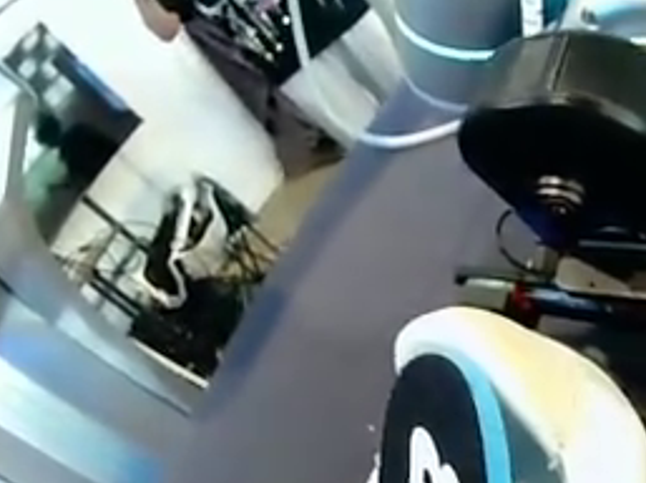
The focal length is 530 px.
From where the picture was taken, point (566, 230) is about 15.8 centimeters away.
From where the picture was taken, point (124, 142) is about 267.8 centimeters away.
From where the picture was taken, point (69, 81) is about 249.0 centimeters away.
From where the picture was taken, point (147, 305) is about 221.1 centimeters away.
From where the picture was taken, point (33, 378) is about 62.4 centimeters away.
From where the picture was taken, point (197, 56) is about 296.5 centimeters away.
